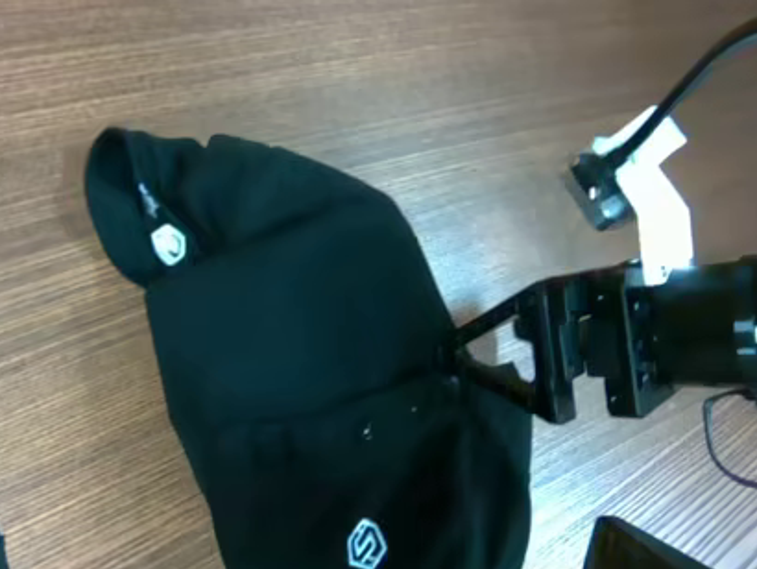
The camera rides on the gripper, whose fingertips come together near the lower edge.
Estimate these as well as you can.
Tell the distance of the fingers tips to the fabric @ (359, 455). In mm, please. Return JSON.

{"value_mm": 182}

